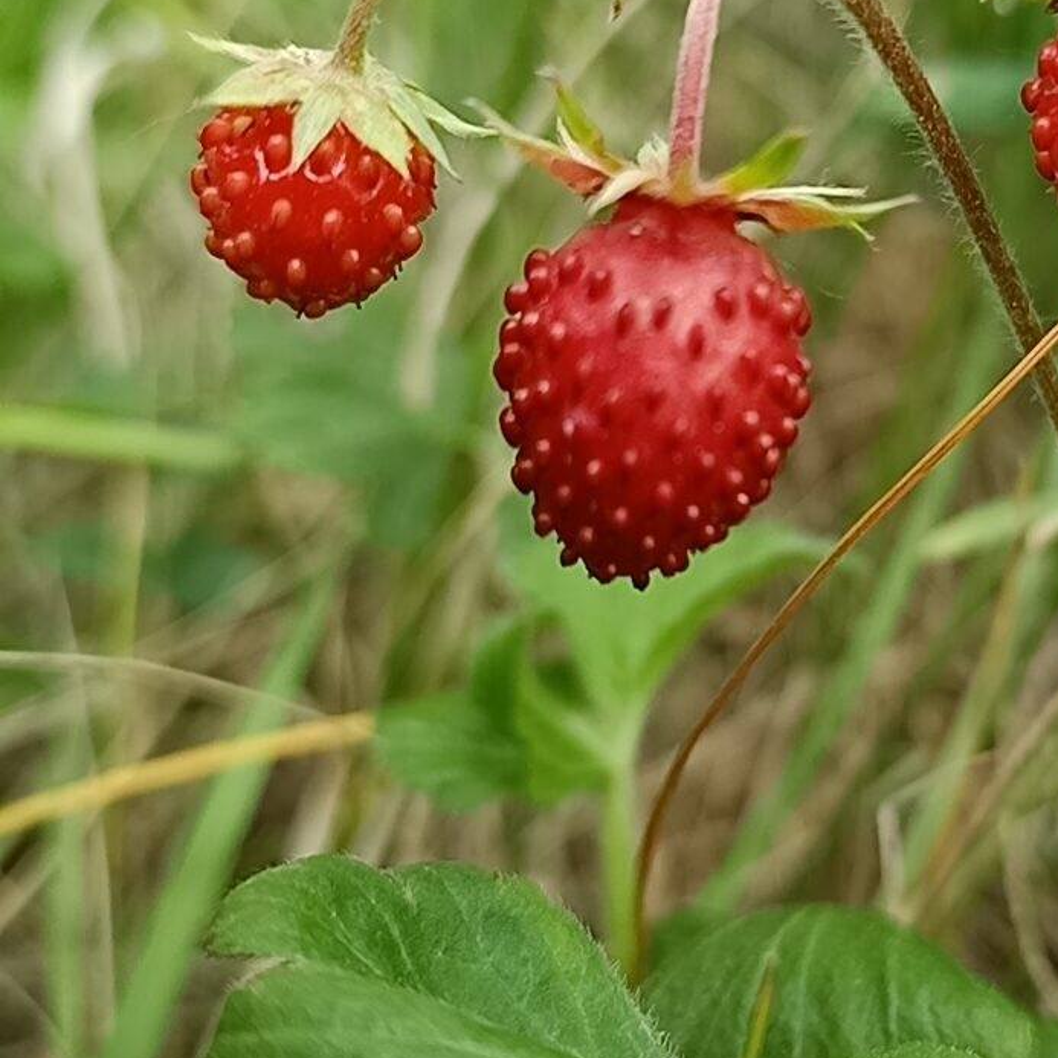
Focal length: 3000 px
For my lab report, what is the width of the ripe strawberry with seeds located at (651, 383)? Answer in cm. 1.2 centimeters wide.
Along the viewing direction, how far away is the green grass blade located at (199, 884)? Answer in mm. Approximately 157 millimeters.
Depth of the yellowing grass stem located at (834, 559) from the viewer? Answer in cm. The depth is 12.7 centimeters.
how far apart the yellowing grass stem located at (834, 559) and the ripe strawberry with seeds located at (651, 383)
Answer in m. Around 0.019 meters, point to point.
